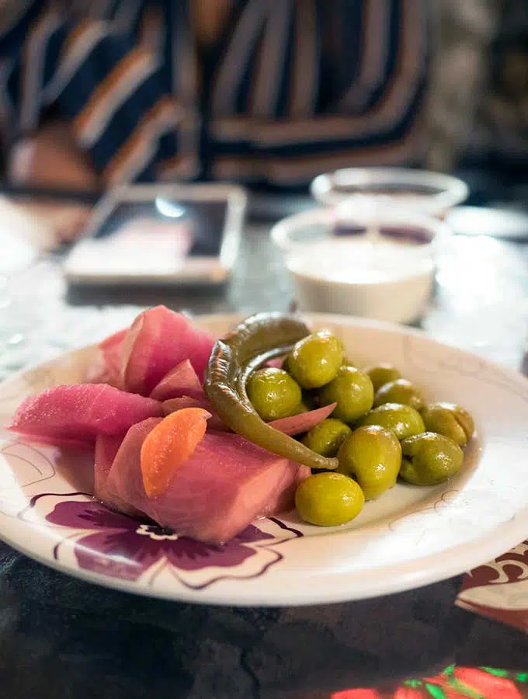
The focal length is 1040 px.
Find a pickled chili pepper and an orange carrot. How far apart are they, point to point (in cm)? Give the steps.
Pickled chili pepper: at (237, 373), depth ≈ 35.0 cm
Orange carrot: at (171, 446), depth ≈ 31.7 cm
Gap in the image plane ≈ 2.9 cm
Depth gap = 35.0 - 31.7 = 3.3 cm
Distance = sqrt(gap in the image plane^2 + depth gap^2) = sqrt(2.9^2 + 3.3^2) = 4.4 cm
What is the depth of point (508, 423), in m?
0.355
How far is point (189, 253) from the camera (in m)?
0.540
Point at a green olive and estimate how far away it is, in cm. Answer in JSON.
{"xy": [371, 459], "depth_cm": 32.9}
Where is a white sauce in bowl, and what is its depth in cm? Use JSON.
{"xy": [360, 261], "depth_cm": 49.8}
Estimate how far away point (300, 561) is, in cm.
29.1
